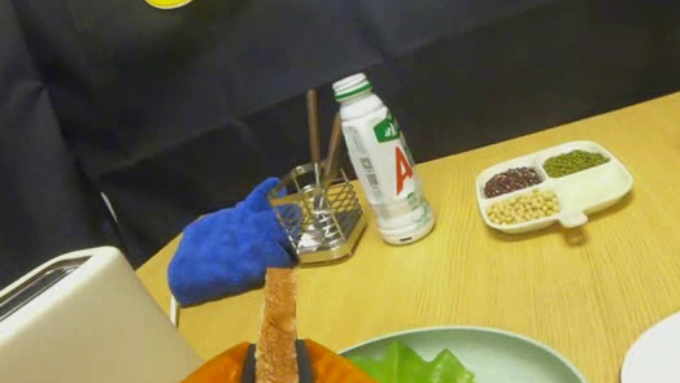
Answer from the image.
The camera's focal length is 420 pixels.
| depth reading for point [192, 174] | 34.1in. |
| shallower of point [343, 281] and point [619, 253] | Point [619, 253]. |
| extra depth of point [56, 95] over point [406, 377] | 27.4in. |
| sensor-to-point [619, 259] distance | 11.6in. |
